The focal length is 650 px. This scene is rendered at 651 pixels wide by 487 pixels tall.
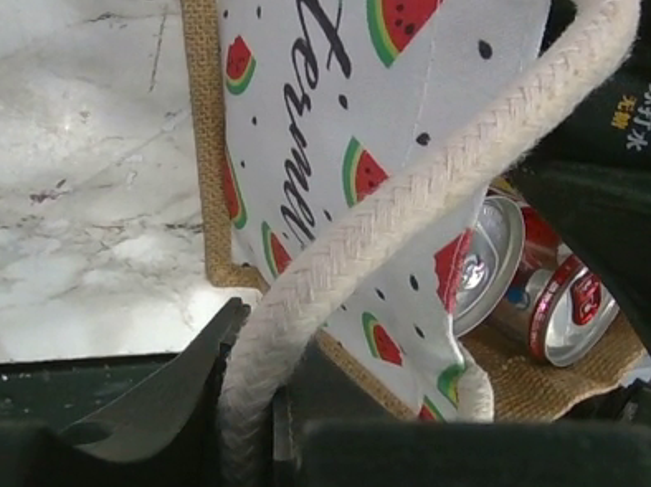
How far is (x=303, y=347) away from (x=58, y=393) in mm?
230

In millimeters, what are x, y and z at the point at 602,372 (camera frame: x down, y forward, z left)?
(50, 256, -106)

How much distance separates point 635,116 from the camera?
133 mm

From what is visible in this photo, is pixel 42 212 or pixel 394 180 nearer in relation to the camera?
pixel 394 180

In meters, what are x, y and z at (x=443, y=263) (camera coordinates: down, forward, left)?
(0.005, 0.161, -0.029)

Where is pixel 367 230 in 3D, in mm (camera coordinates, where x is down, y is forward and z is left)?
(-2, 89, -6)

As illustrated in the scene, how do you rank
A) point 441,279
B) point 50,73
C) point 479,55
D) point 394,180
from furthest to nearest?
point 50,73 > point 441,279 > point 479,55 > point 394,180

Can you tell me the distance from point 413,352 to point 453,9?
98 millimetres

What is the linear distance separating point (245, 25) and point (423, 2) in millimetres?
92

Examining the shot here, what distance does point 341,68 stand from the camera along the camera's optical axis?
182 millimetres

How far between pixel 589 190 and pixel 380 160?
2.26 inches

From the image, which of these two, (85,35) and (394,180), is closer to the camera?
(394,180)

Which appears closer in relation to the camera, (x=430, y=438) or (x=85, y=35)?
(x=430, y=438)

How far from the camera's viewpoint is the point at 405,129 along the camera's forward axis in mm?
167

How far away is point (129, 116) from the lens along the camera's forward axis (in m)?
0.245

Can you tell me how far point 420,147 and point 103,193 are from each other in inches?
5.67

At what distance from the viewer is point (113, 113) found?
0.791 feet

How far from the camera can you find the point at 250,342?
3.58 inches

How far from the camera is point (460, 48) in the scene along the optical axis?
14.7cm

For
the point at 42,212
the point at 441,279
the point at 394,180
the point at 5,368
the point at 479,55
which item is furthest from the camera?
the point at 5,368

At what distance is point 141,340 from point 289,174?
0.126 meters

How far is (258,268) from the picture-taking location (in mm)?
286

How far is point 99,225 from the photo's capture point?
0.259 m
